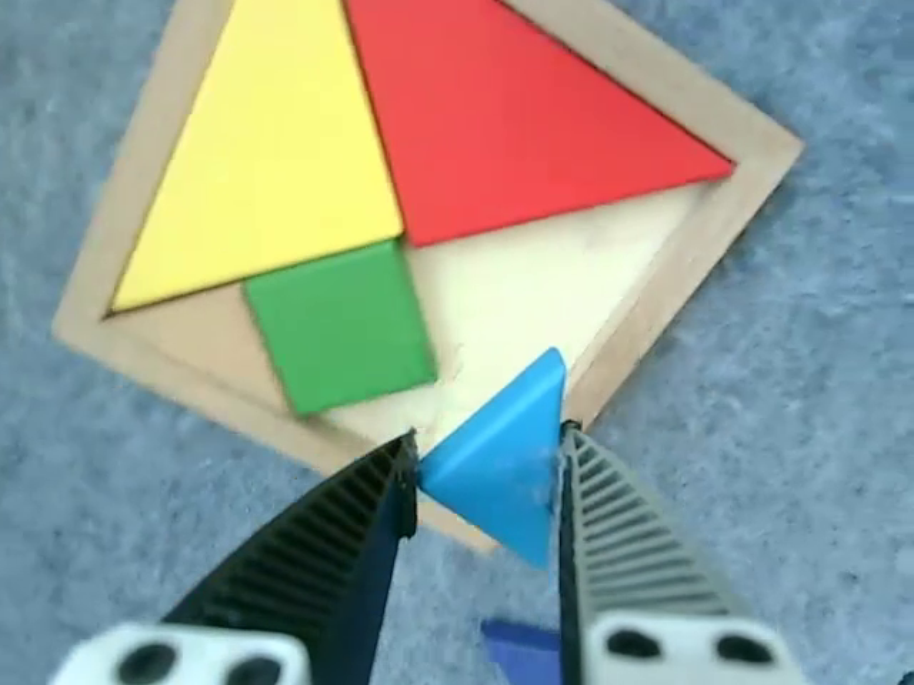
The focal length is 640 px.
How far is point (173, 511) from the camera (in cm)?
17.7
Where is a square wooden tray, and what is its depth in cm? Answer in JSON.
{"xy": [550, 293], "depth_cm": 14.6}
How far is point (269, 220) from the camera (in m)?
0.133
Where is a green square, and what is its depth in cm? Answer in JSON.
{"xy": [344, 326], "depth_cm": 14.2}
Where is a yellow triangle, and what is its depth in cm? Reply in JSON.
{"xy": [273, 159], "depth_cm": 12.9}
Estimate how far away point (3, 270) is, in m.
0.149
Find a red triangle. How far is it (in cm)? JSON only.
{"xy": [514, 116], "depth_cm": 12.5}
